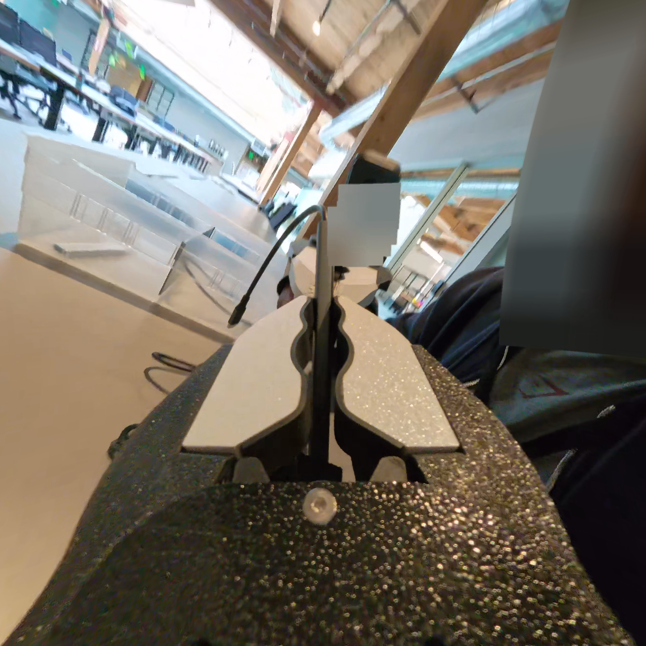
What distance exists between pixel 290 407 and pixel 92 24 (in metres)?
7.811

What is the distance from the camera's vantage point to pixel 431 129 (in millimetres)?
3734

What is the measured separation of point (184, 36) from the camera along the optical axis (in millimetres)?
4843

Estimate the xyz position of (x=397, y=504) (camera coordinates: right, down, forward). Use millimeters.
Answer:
(13, 33, 49)

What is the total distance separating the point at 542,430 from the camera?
243mm

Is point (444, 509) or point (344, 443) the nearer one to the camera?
point (444, 509)

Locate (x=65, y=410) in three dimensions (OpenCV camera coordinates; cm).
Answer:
(-16.1, 5.5, 16.9)

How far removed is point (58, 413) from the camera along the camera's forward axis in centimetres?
16.5

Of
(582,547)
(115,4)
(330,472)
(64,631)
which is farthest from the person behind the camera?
(115,4)

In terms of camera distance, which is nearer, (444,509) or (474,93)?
(444,509)

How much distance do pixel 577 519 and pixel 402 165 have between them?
15.012 feet

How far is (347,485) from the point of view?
0.052m

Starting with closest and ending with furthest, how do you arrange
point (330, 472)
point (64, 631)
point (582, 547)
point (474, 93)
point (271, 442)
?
point (64, 631)
point (271, 442)
point (330, 472)
point (582, 547)
point (474, 93)

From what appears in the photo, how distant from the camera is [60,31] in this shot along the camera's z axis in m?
4.383

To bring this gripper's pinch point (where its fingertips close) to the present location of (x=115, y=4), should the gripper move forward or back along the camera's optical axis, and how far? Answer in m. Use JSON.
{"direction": "forward", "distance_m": 4.399}

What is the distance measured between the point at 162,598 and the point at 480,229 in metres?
5.472

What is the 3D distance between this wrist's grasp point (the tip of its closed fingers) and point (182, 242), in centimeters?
22.1

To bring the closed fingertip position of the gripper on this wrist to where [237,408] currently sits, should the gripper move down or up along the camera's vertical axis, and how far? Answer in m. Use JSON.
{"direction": "down", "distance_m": 0.034}

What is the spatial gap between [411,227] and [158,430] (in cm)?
370.5

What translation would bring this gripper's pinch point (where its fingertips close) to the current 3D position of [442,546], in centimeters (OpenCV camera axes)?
(2.0, 4.8, -9.9)

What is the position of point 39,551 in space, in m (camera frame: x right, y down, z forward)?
(-0.122, 0.099, 0.117)

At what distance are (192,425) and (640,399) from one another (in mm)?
301

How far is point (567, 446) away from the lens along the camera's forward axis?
0.225 metres

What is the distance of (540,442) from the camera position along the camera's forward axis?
0.792 feet

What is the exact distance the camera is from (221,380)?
0.261 feet

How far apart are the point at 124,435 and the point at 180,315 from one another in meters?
0.182
